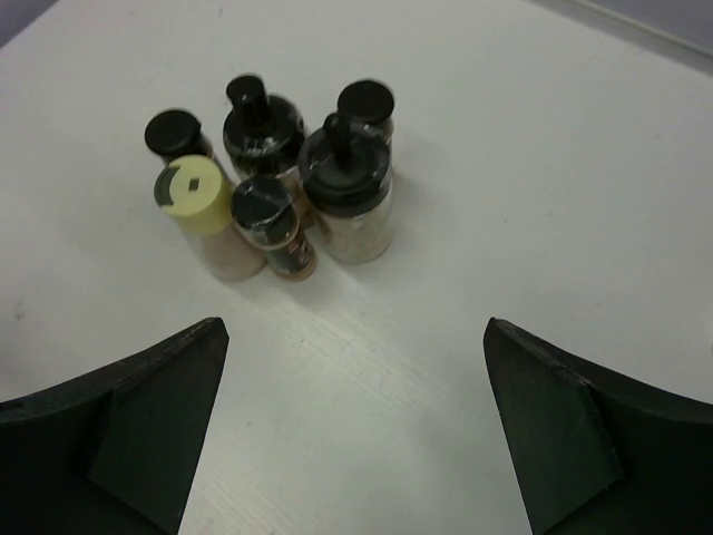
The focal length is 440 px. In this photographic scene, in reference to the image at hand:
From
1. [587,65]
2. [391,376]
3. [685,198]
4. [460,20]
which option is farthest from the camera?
[460,20]

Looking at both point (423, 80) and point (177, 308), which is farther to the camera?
point (423, 80)

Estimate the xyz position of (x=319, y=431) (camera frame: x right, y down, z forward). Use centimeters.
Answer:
(-2.5, 12.4, 32.8)

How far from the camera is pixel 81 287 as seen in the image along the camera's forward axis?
38.7 centimetres

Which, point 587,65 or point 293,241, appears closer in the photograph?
point 293,241

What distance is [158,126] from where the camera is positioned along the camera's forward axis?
1.027ft

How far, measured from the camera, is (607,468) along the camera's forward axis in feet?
0.243

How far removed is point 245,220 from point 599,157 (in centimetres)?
31.9

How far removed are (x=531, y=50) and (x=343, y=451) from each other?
1.375 feet

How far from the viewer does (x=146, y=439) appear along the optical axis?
95mm

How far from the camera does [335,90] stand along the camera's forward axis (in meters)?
0.442

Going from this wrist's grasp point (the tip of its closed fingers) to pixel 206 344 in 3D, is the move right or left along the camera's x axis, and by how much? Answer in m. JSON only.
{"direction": "left", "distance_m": 0.044}

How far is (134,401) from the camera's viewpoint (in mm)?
90

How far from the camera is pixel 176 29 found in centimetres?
49.4

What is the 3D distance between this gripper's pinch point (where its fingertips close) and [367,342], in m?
0.205

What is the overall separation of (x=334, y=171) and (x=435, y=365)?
167 millimetres

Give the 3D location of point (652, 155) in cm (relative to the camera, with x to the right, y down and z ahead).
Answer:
(26.8, -9.9, 38.8)

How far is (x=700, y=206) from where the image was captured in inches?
14.46

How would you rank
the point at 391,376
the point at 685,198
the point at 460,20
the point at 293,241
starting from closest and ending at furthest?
the point at 293,241, the point at 391,376, the point at 685,198, the point at 460,20

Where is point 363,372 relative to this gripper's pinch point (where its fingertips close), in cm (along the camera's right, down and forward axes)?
(0.9, 6.2, 19.2)

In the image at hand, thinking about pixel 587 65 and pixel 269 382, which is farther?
pixel 587 65

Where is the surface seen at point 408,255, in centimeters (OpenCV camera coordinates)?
(4.7, -0.9, 37.3)

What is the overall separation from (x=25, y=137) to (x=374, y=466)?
47.6 centimetres

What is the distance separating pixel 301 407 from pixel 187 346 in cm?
23.5

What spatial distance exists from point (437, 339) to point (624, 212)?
0.197 meters

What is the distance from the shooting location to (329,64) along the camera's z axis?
456 mm

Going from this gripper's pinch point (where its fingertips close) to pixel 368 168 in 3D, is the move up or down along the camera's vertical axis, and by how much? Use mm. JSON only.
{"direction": "up", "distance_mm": 82}
